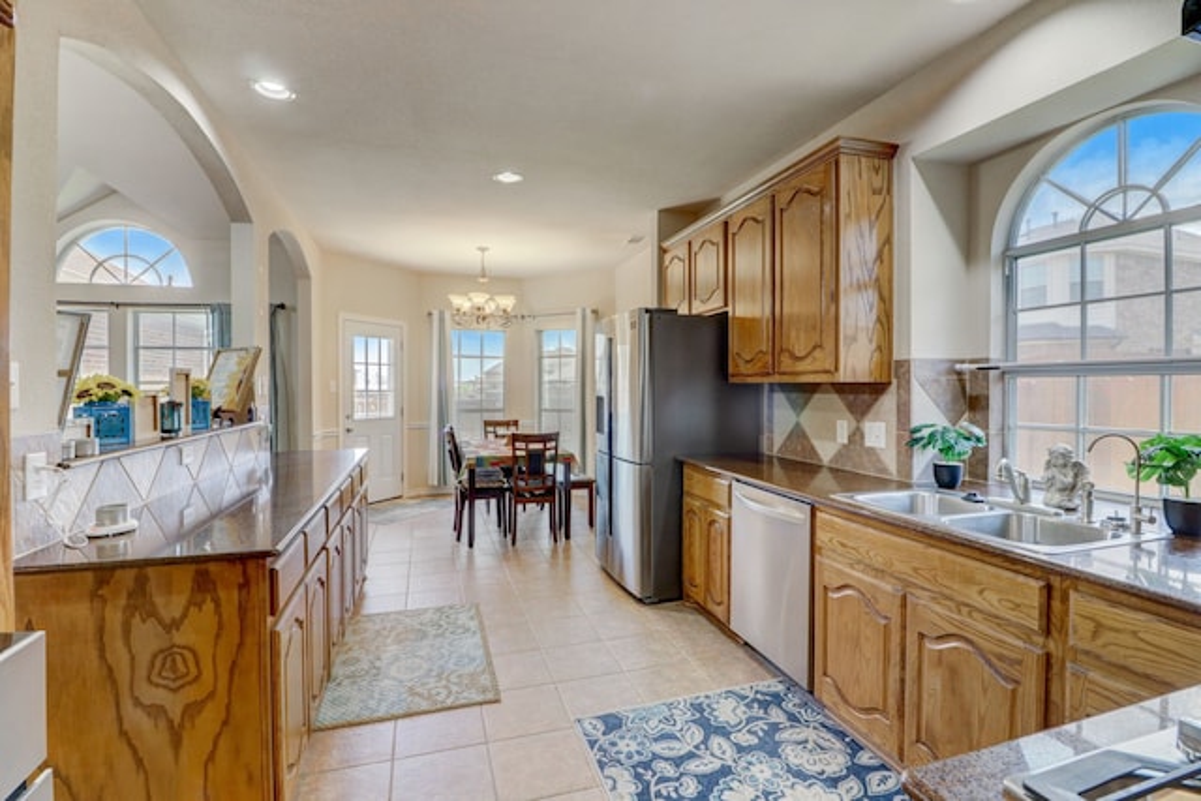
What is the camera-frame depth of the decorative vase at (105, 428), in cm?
201.4
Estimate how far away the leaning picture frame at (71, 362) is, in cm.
178.1
